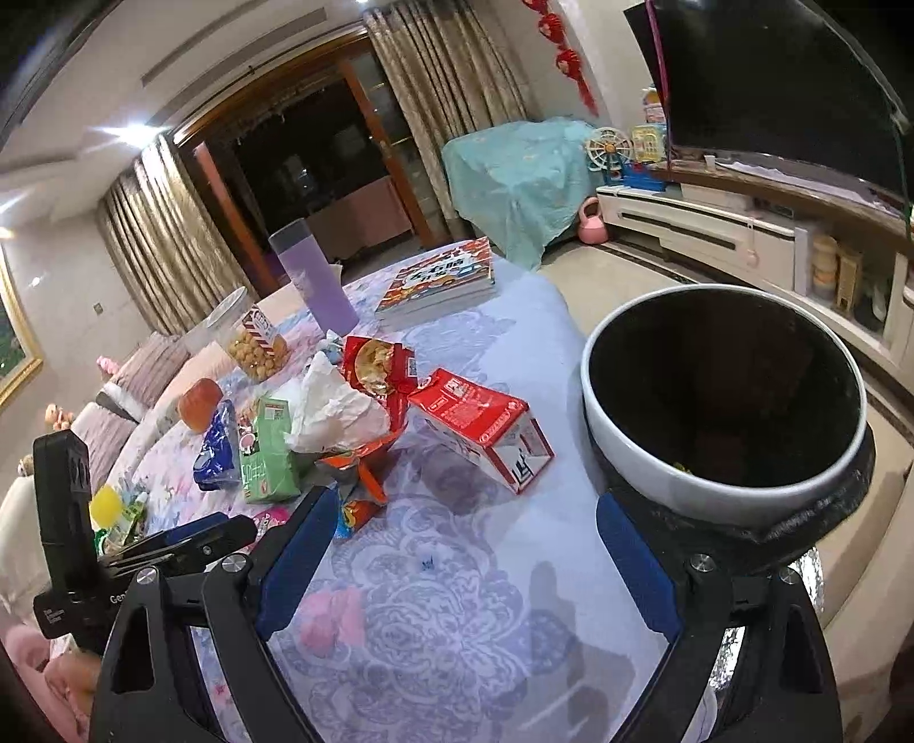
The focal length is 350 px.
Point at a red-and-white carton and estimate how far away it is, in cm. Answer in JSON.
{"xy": [490, 427], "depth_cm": 17.1}
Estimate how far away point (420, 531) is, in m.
0.202
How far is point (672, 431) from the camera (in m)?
0.289
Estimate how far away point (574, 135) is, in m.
1.466
